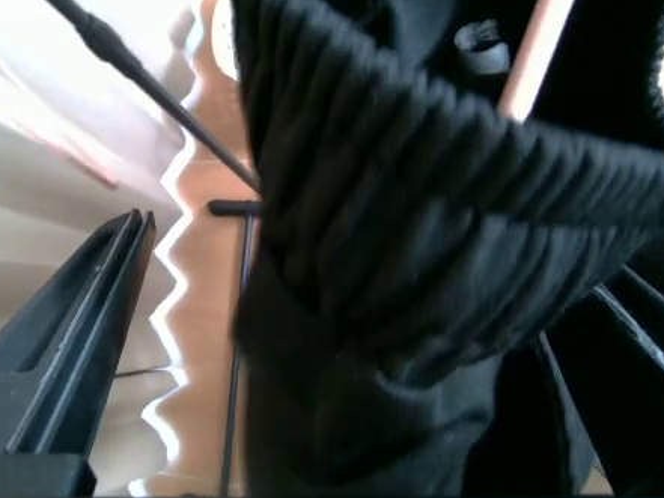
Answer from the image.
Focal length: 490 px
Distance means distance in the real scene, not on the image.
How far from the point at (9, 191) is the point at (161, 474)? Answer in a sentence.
The distance separating the point at (161, 474) and the point at (9, 191) is roughly 861 mm.
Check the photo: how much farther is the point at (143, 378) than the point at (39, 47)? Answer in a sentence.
With the point at (39, 47) set to zero depth, the point at (143, 378) sits at 385 mm.
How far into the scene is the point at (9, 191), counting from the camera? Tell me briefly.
The point at (9, 191) sits 738 mm from the camera.
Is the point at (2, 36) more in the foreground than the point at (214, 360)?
Yep.
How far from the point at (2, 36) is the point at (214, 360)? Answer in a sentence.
The real-world distance between the point at (214, 360) and the point at (2, 36) is approximately 876 mm.
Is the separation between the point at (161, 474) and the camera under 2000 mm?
Yep.
